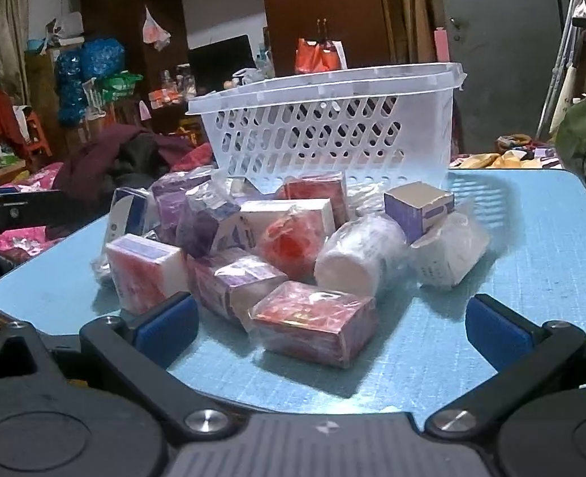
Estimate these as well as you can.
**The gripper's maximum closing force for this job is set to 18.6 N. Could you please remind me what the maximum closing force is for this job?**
18.6 N

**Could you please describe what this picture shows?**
A pile of small packaged items, many wrapped in clear plastic, sits on a blue table in front of a large basket, with black gripper fingers in the foreground and a cluttered room behind.

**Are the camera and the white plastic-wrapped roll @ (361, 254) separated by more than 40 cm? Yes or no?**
no

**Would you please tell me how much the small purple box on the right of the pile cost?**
Can't tell its price from the photo.

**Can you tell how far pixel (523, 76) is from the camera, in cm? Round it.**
223 cm

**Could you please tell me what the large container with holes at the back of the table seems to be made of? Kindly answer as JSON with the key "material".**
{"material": "plastic"}

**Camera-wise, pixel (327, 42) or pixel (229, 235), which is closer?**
pixel (229, 235)

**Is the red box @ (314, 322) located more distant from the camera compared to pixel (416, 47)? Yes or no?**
no

